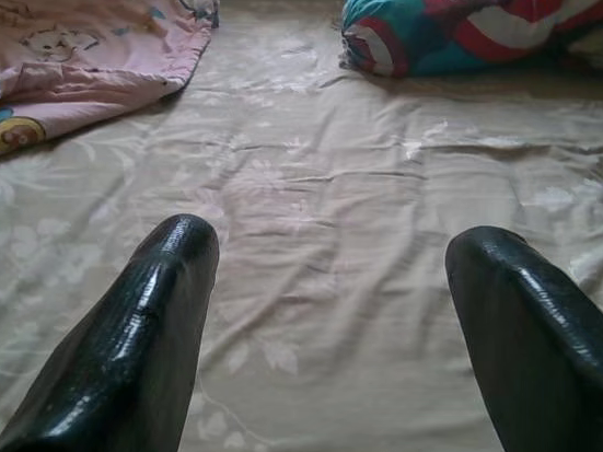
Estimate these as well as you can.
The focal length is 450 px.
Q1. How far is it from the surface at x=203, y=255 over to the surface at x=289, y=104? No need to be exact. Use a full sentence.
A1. As the crow flies, the surface at x=203, y=255 to the surface at x=289, y=104 is 31 in.

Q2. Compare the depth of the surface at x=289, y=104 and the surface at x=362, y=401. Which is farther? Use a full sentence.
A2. Of the surface at x=289, y=104 and the surface at x=362, y=401, the one sitting further away is the surface at x=289, y=104.

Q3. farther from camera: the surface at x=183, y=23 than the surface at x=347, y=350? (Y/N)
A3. Y

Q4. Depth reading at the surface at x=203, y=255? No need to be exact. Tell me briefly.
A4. The depth of the surface at x=203, y=255 is 4 in.

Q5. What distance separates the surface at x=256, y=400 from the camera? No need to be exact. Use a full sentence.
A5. The estimated depth of the surface at x=256, y=400 from the camera is 15 in.

